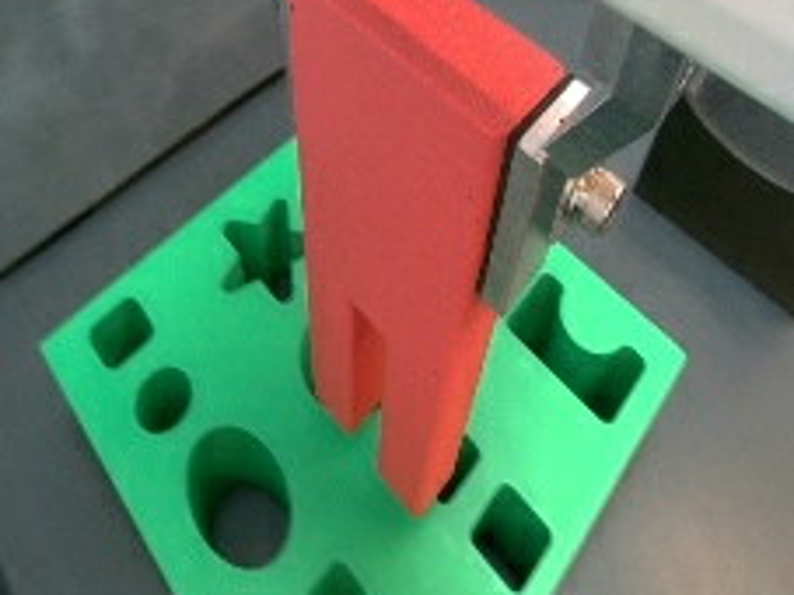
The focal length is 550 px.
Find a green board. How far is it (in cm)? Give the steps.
Location: (187, 379)
Edges: (94, 302), (560, 579)
Span in the image = √((560 - 94)² + (579 - 302)²) = 542 px
Physical span ≈ 24.5 cm
Distance from the camera = focal length · physical span / span in the image = 550 · 24.5 / 542 = 24.9 cm
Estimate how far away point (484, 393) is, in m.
0.26
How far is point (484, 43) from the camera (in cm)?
11.5
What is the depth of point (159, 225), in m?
0.38
